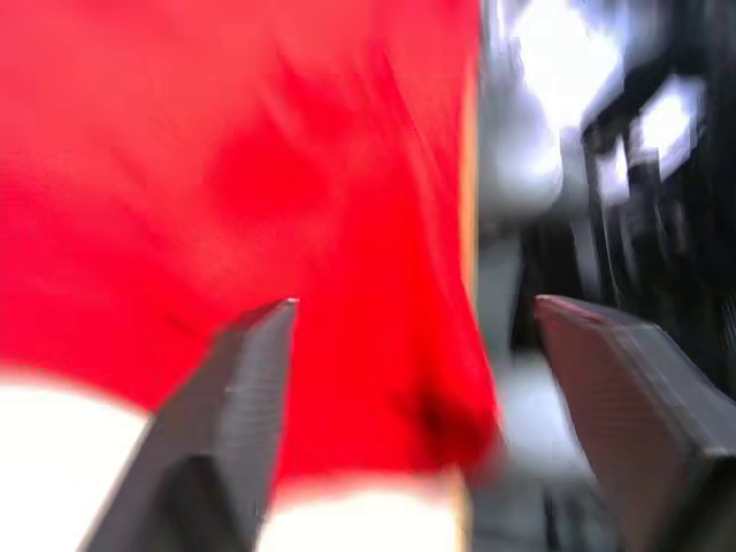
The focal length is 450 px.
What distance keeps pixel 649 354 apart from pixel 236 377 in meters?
0.063

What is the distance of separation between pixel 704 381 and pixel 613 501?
0.075ft

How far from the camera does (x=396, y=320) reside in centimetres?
15.7

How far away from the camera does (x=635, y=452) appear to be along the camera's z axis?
66 millimetres

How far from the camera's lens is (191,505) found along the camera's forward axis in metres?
0.057

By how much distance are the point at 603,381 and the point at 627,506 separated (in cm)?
1.9

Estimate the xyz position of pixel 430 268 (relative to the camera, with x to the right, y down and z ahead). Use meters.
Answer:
(0.023, -0.003, 0.170)

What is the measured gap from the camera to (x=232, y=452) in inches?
2.38

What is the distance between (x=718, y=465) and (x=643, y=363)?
0.016m

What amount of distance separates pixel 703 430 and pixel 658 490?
0.038 feet

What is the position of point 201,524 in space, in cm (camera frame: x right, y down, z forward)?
(-2.2, 3.3, 5.9)

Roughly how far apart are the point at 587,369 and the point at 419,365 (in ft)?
0.261

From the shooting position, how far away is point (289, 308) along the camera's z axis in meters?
0.090

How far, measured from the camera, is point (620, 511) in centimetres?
6.8

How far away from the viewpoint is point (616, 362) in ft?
0.232

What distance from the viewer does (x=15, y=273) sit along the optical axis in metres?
0.125

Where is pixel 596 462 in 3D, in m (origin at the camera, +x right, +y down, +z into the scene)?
(0.038, 0.031, 0.074)

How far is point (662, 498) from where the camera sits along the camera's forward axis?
0.062 meters
